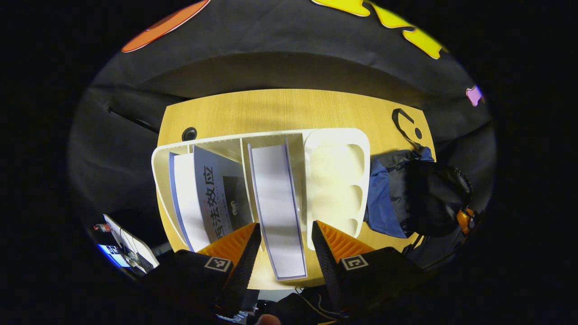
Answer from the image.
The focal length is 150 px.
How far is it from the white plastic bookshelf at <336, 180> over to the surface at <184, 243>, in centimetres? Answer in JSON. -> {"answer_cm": 31.8}
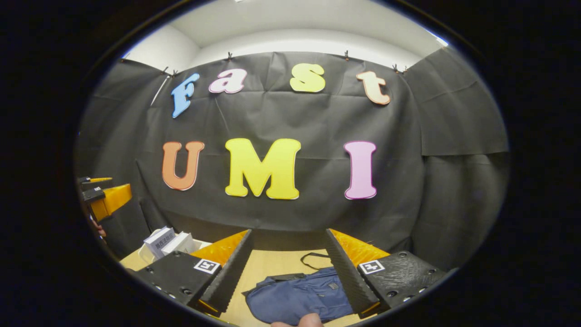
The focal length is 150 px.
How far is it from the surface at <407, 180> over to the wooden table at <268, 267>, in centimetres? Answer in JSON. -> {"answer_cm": 87.2}
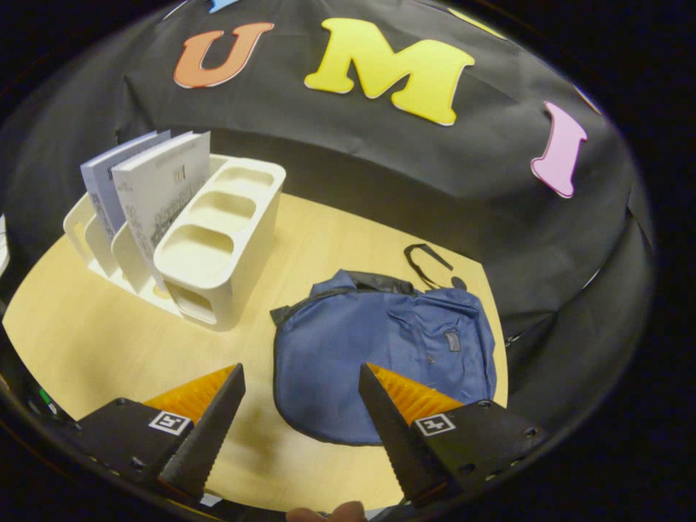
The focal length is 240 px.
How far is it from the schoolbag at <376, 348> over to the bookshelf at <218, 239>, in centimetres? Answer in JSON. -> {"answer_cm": 28.7}
